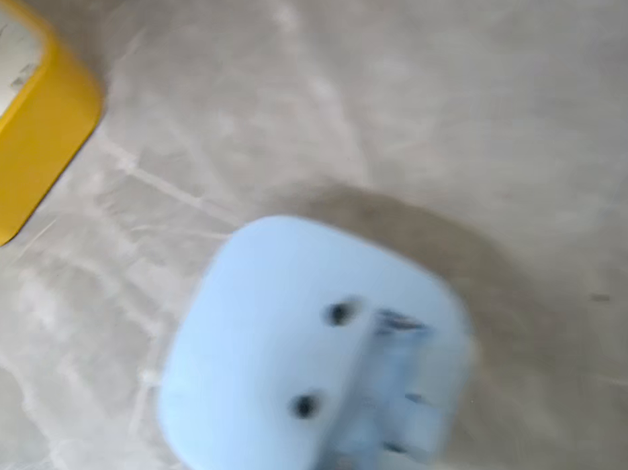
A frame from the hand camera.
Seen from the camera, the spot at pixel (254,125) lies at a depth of 21.2 centimetres.
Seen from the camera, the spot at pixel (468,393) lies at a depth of 17.7 centimetres.
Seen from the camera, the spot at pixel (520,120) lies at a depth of 20.4 centimetres.
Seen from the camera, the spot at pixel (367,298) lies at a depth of 15.0 centimetres.
